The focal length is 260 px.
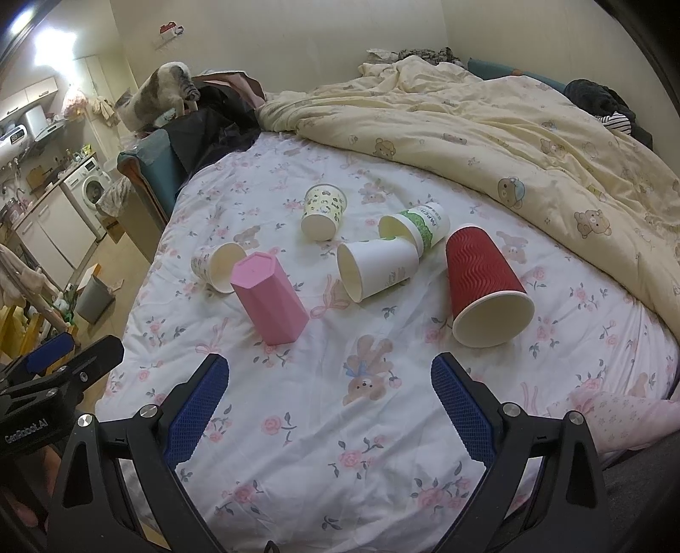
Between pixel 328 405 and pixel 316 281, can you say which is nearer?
pixel 328 405

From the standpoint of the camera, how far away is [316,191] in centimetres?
39.5

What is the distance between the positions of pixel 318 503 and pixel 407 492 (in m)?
0.075

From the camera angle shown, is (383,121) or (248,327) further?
(383,121)

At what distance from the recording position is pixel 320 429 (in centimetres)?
21.9

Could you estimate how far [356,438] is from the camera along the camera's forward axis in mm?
206

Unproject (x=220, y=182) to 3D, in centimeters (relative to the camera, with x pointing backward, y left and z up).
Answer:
(-60.9, 28.6, 26.4)

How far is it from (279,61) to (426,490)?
179.0 cm

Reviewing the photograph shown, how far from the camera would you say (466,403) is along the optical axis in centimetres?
7.5

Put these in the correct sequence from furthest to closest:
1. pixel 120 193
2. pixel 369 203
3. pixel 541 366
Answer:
pixel 120 193 → pixel 369 203 → pixel 541 366

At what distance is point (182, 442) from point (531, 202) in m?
0.472

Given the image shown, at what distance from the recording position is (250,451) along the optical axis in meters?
0.208

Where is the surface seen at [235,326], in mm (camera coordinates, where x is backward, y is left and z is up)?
(-326, 124, -57)

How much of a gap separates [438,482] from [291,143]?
853 mm

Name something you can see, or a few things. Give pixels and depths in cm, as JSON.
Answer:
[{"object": "red cup", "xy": [485, 292], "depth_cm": 20.3}, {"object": "green-banded cup", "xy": [419, 225], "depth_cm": 30.4}, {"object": "pink cup", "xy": [268, 296], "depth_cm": 25.2}, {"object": "white cup", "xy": [376, 267], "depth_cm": 27.7}]

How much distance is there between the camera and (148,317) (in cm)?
34.3

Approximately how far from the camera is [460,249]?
0.878ft

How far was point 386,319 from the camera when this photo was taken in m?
0.291
